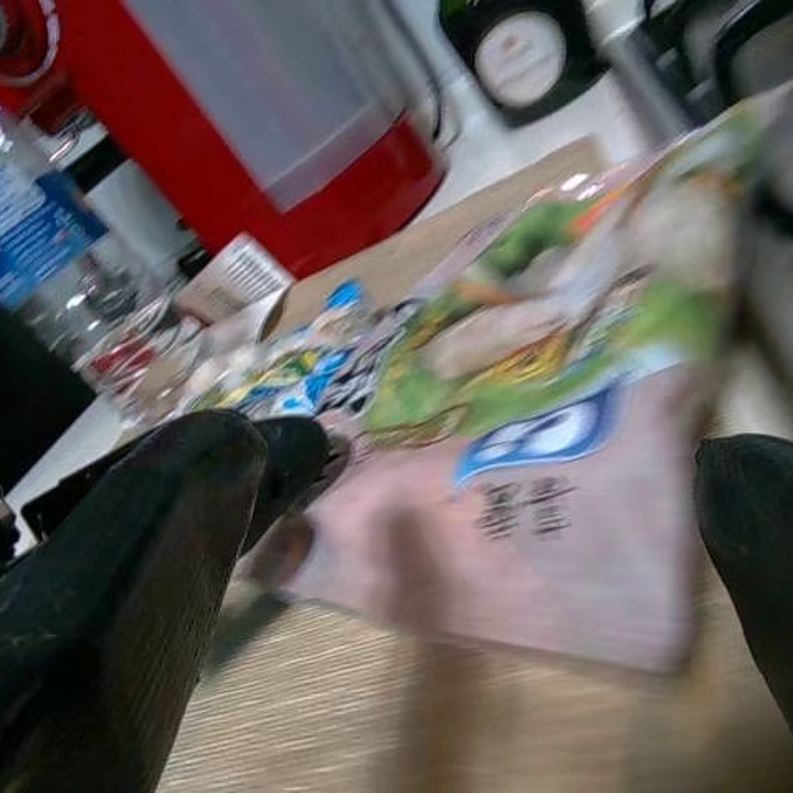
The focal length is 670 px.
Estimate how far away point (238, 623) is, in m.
0.17
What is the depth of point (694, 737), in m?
0.09
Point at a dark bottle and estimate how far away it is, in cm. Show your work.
Pixel: (531, 56)
Edges: (470, 66), (586, 27)
Span in the image = √((586 - 470)² + (66 - 27)²) = 122 px
Actual span ≈ 8.0 cm
Depth = focal length × actual span / span in the image = 670 × 8.0 / 122 = 43.9 cm
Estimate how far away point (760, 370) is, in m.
0.13
